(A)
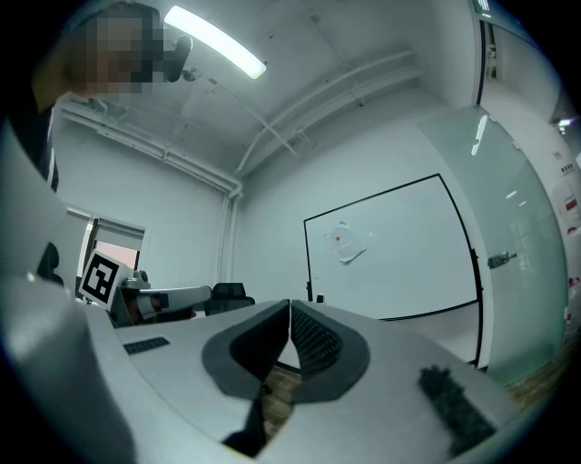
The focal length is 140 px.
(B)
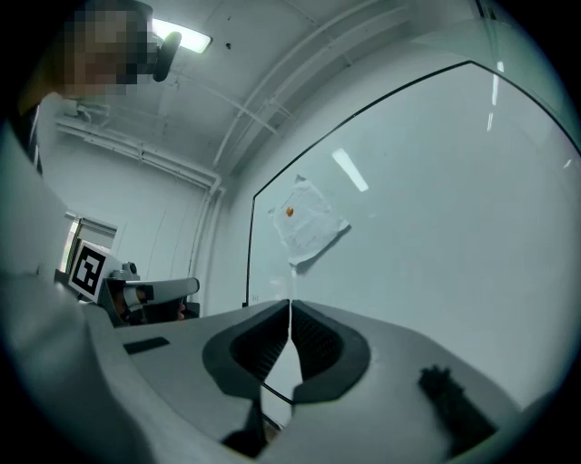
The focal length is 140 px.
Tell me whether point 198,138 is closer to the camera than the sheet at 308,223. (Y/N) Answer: N
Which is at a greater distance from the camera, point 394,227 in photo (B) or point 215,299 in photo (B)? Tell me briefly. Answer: Point 215,299 in photo (B), by depth.
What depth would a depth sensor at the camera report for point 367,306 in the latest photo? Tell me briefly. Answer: Close to 0.23 meters.
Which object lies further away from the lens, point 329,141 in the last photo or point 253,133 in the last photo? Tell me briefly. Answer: Point 253,133 in the last photo is further.
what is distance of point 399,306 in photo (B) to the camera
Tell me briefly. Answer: Roughly 0.19 meters.
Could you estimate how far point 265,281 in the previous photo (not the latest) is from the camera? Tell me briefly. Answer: The camera is 1.90 meters from point 265,281 in the previous photo (not the latest).
